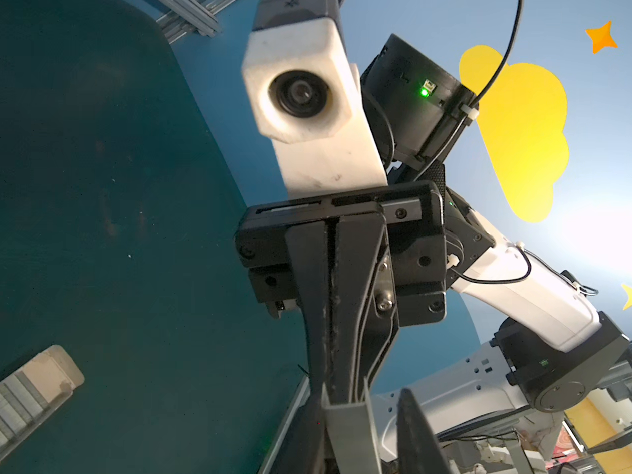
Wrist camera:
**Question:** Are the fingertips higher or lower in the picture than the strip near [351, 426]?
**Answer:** higher

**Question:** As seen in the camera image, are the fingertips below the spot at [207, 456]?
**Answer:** no

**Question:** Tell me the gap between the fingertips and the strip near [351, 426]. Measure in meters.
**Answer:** 0.012

